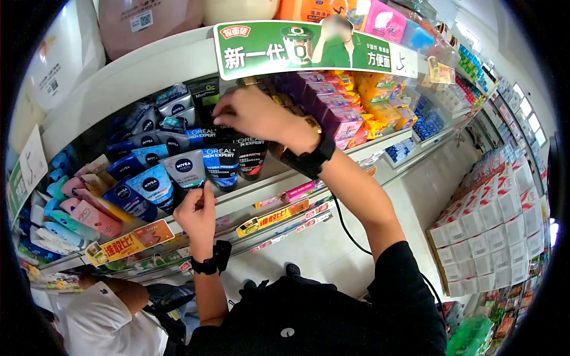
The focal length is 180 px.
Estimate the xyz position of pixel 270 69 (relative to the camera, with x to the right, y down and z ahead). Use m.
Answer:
(-0.011, -0.085, 0.124)

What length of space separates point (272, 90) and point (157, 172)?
1.271 ft

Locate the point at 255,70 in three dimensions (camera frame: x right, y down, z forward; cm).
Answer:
(-2.2, -8.2, 12.0)

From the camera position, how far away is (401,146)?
1460 millimetres

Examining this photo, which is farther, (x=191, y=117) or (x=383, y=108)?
(x=383, y=108)

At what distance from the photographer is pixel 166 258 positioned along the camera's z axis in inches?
21.12

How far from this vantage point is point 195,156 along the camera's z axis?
26.6cm

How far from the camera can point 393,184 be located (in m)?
1.933

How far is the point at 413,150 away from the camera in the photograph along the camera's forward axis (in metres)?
1.561

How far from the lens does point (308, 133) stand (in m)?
0.229

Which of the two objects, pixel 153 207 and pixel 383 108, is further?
pixel 383 108

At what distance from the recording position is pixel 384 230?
240 millimetres

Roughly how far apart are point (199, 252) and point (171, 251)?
382 mm

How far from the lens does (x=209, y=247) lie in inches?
12.04

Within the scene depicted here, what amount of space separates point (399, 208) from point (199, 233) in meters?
1.843

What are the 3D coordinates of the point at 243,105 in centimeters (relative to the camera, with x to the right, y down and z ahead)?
(-5.4, -9.6, 22.3)

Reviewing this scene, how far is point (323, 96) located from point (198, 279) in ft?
1.549

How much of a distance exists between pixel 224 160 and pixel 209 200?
0.075m

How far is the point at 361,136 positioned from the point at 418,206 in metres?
1.872

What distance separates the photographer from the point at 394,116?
514 millimetres
